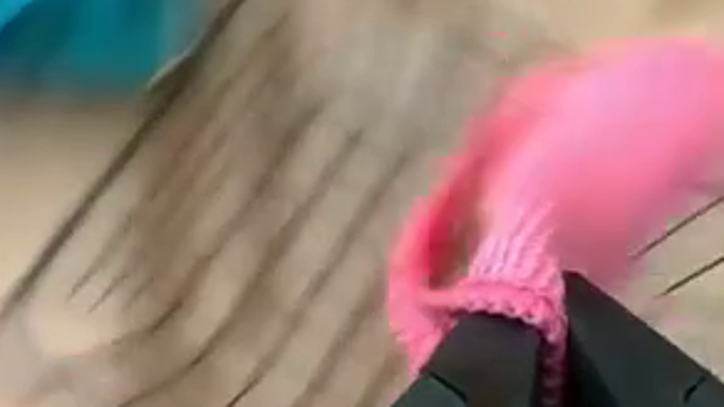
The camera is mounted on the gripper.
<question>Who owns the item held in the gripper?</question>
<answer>Can't tell from the photo.</answer>
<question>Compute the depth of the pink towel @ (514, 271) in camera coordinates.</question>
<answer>Roughly 98 mm.</answer>
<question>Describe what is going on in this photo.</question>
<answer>A black gripper is holding a piece of pink knitted fabric by its edge. The background is blurred, with dark thin lines over a beige surface and something teal in the top left corner.</answer>
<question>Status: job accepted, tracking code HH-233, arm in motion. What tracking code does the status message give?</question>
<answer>The tracking code is HH-233.</answer>
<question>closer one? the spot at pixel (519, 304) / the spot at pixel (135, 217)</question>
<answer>Pretty sure it's the spot at pixel (519, 304).</answer>
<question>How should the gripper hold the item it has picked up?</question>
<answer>Grip it gently, without snagging the knit.</answer>
